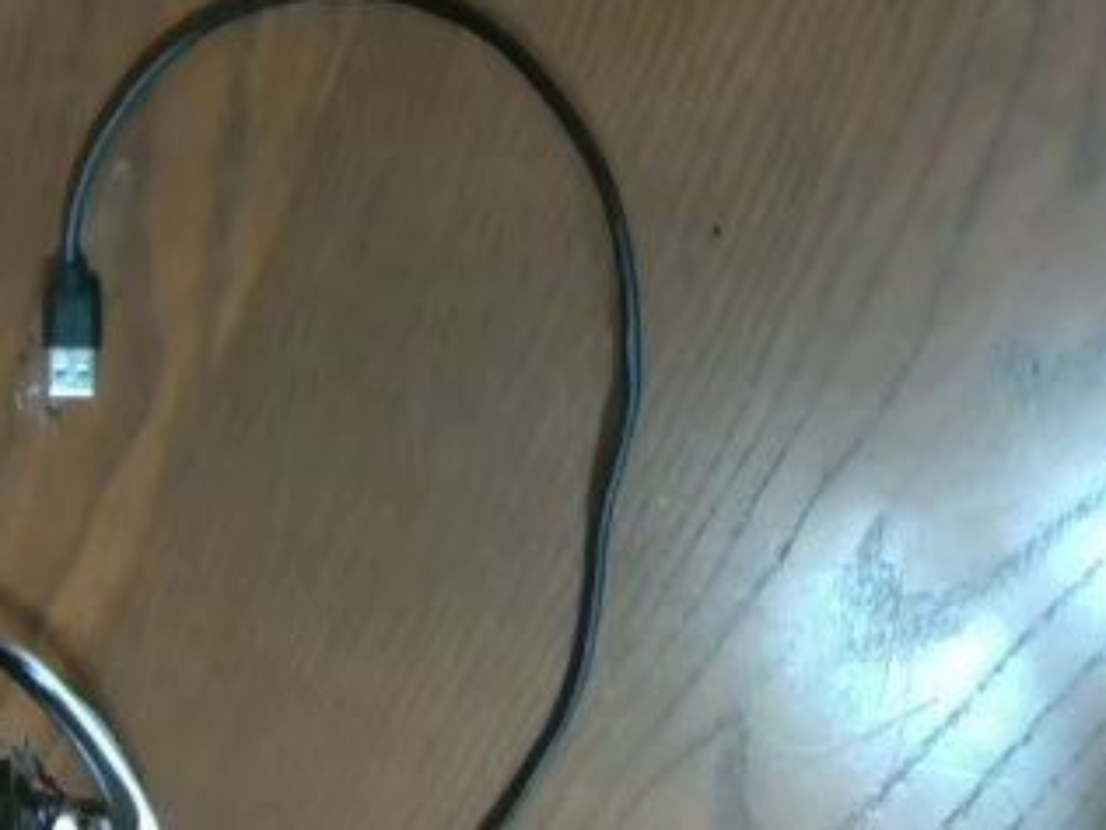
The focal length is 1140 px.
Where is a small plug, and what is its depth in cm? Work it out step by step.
Location: (75, 288)
Edge pixels: (71, 264), (71, 397)
Size in pixels = 397 - 264 = 133 px
Actual size ≈ 3.7 cm
Distance = focal length · actual size / size in pixels = 1140 · 3.7 / 133 = 31.7 cm
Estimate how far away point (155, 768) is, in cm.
36.2
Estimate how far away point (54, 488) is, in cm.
33.3
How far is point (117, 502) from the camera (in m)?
0.332
